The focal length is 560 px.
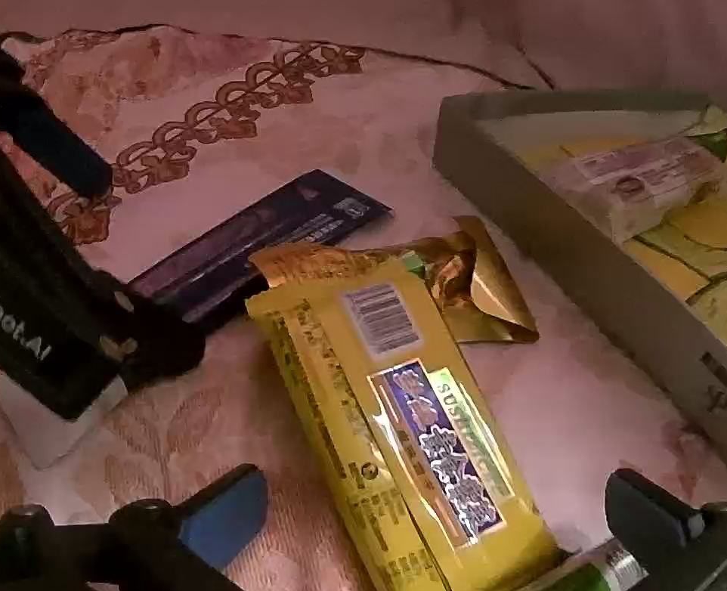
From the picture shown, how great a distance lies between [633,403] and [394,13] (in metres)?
0.356

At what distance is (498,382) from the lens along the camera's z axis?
0.190m

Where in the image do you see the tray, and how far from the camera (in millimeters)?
(642, 301), 183 millimeters

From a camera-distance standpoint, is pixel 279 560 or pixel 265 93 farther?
pixel 265 93

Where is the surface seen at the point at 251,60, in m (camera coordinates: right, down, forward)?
(-0.077, -0.155, 0.347)

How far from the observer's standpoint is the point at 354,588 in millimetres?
137

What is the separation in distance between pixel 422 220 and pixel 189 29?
25.7 centimetres

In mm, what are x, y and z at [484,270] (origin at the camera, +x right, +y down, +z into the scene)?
(44, -9, 202)

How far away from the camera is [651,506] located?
97 millimetres

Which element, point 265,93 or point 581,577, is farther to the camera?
point 265,93

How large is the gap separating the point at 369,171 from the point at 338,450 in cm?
16.5

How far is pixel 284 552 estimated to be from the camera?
14.2 cm

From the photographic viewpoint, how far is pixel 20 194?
4.49 inches

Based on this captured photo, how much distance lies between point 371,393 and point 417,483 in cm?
2.8

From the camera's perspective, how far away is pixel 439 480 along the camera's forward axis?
144 mm

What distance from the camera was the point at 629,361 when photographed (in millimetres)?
196

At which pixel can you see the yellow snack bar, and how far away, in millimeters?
[422, 447], 148 millimeters

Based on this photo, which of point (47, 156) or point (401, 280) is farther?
point (47, 156)

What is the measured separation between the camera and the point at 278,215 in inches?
9.26
